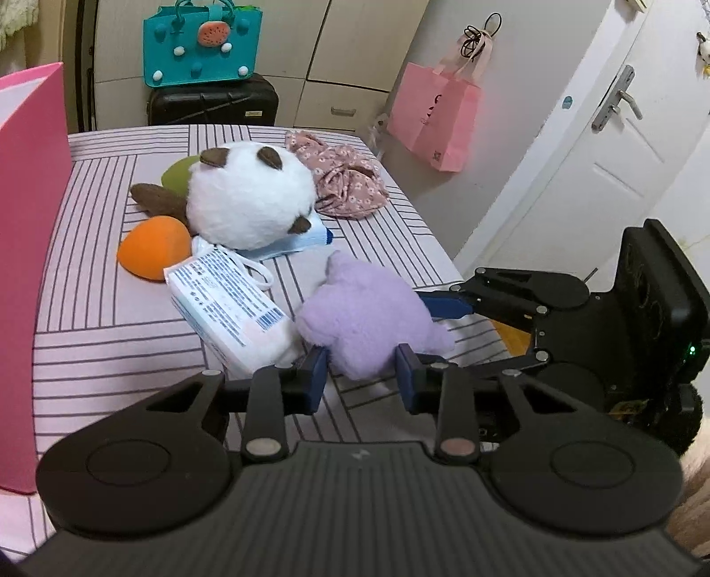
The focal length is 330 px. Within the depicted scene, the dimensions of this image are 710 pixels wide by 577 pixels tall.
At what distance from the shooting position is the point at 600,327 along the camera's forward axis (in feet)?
0.512

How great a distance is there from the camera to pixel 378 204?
0.281 meters

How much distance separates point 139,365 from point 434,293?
191mm

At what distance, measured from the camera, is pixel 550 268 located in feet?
3.727

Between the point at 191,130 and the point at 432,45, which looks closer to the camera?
the point at 191,130

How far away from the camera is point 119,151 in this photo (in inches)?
9.89

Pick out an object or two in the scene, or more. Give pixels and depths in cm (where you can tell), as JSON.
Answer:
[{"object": "floral cloth", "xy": [344, 178], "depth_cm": 27.6}, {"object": "white tissue pack", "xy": [229, 306], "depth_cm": 17.2}, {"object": "purple plush toy", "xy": [371, 315], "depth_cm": 16.0}, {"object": "orange plush", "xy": [153, 247], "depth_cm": 17.1}, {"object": "white panda plush", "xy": [251, 200], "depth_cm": 17.9}, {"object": "pink box", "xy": [27, 249]}]

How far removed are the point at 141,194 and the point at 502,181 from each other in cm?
77.2

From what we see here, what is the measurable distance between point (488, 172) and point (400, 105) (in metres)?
0.372

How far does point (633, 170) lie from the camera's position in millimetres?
790

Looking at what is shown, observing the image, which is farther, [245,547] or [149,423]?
[149,423]

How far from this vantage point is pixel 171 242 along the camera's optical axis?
0.178m

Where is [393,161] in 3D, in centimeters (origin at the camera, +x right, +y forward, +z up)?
(12.6, 112.5, 39.8)

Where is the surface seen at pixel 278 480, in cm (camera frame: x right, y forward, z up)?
(-1.4, 4.7, -3.5)

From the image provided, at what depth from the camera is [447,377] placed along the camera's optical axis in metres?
0.098

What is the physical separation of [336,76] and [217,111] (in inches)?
18.58

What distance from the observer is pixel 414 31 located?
924mm

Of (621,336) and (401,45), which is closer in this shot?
(621,336)
